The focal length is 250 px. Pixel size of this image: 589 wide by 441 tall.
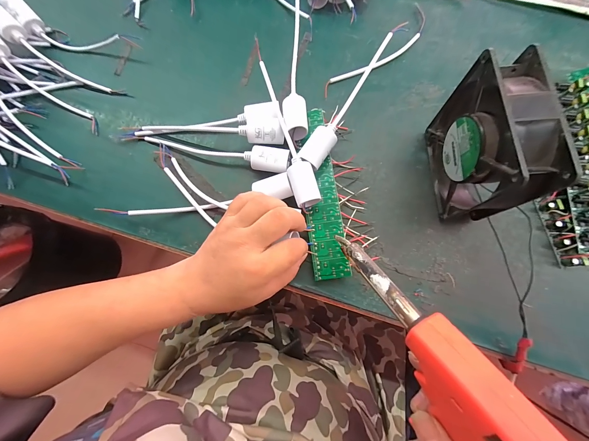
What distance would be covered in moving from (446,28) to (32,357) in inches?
23.82

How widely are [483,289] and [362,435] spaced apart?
0.197 meters

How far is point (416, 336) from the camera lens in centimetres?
16.2

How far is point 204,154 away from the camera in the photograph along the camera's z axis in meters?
0.315

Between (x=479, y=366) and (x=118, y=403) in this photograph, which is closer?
(x=479, y=366)

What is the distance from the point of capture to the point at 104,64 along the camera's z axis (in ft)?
1.150

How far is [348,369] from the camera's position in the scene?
322 millimetres

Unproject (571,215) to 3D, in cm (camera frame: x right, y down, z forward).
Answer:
(29.9, -0.6, 26.7)

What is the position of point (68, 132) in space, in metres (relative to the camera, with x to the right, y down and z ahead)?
(-0.296, -0.115, 0.324)

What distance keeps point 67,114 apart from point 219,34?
0.235 metres

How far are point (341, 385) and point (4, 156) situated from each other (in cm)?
49.4

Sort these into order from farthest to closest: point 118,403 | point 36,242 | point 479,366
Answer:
1. point 36,242
2. point 118,403
3. point 479,366

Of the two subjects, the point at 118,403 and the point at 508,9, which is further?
the point at 508,9

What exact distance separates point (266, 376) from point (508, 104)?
1.053 ft

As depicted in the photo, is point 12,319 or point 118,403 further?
point 12,319

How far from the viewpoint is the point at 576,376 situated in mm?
246

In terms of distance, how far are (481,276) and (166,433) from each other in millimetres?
315

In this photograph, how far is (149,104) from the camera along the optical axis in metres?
0.336

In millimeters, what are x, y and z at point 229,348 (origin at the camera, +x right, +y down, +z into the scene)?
(-78, 154, 297)

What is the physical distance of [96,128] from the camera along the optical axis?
32.4cm

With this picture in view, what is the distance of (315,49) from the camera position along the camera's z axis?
0.350 metres

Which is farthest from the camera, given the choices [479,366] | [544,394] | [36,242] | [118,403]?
[544,394]

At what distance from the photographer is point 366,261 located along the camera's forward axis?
210 mm
